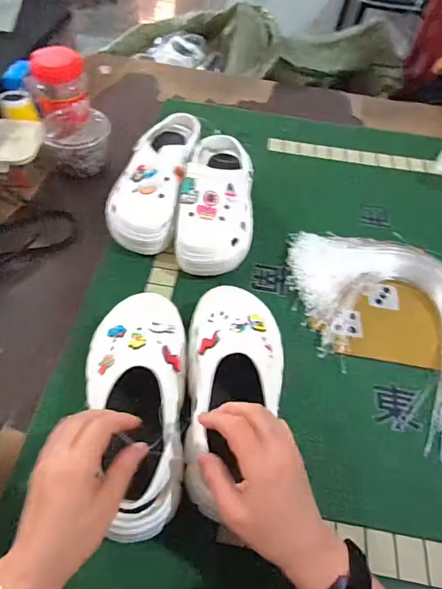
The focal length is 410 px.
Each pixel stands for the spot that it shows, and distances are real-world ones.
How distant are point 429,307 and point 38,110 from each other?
745 mm

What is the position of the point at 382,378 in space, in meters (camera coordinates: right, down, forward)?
(0.211, 0.110, 0.553)

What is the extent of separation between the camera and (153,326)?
47.4cm

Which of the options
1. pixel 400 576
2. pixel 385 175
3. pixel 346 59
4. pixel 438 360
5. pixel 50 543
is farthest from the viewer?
pixel 346 59

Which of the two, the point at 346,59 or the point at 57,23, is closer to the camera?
the point at 57,23

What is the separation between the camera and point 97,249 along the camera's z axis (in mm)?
648

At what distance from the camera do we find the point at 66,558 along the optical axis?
0.312 metres

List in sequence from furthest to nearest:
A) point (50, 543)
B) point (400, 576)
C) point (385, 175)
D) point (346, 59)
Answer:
point (346, 59)
point (385, 175)
point (400, 576)
point (50, 543)

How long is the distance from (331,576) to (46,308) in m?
0.459

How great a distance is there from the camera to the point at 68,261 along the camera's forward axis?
0.627m

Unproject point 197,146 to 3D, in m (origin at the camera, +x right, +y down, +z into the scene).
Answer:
(-0.039, -0.243, 0.665)

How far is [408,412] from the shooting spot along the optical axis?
1.742 ft

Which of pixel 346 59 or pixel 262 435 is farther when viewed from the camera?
pixel 346 59

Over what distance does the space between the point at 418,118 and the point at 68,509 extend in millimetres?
970

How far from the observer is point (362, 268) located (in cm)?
60.7

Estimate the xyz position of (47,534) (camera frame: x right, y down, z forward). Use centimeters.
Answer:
(-12.7, 17.5, 30.8)

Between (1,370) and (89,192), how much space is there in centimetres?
32.8

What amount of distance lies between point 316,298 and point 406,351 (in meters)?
0.153

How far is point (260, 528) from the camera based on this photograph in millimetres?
335

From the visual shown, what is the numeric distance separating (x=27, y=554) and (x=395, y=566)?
0.357m

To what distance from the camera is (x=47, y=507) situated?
0.312 m

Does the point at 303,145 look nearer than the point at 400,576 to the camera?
No

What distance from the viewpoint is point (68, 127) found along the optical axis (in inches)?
29.26
